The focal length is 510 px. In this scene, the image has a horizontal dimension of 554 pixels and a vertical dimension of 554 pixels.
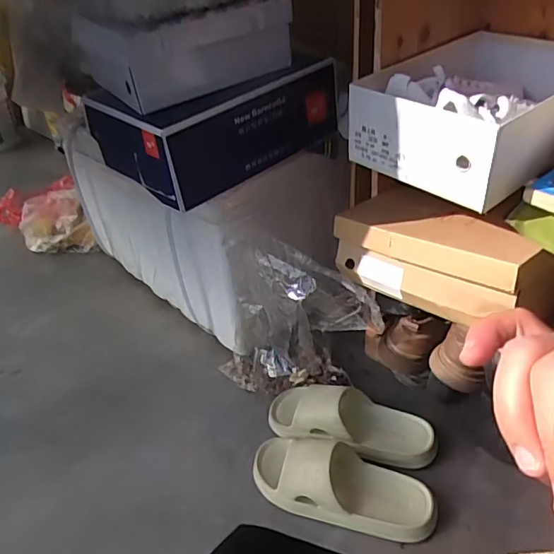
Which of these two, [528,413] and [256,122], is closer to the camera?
[528,413]

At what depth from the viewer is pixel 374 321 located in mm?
711

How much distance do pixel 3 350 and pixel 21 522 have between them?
0.428 metres

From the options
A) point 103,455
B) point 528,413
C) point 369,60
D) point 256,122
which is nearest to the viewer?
point 528,413

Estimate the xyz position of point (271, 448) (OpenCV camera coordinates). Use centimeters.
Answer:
(-0.8, 25.7, 76.5)

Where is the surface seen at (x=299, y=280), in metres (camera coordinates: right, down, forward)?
(0.031, 0.005, 0.714)

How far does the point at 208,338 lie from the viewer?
966 mm

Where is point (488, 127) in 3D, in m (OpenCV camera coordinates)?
(0.209, -0.148, 0.503)

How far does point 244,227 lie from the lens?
2.550ft

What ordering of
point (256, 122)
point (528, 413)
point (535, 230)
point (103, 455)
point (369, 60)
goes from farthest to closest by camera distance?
point (103, 455) → point (256, 122) → point (369, 60) → point (535, 230) → point (528, 413)

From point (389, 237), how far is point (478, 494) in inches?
15.38

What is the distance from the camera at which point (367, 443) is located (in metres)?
0.750

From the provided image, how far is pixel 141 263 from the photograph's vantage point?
3.476 feet

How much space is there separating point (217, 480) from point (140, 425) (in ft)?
0.530

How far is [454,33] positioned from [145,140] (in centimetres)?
46.9

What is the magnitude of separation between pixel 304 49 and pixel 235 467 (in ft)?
2.217

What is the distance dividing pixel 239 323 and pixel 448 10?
54.9 cm

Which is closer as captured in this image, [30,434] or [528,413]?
[528,413]

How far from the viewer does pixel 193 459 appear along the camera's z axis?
786 millimetres

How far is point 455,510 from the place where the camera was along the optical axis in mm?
705

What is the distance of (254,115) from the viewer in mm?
690

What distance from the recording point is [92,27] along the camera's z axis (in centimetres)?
64.4

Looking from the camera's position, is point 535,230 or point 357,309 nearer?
point 535,230
